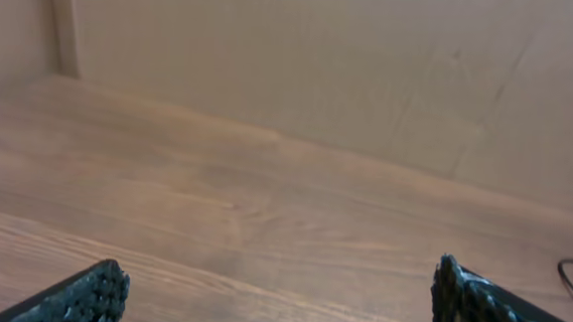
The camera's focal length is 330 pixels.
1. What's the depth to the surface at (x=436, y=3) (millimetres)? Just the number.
539
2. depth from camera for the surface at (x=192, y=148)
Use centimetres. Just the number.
56.8
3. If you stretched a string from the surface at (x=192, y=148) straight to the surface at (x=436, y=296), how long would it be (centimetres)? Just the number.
51.8
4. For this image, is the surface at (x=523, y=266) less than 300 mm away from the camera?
No.
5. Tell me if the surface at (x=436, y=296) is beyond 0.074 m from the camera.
Yes.
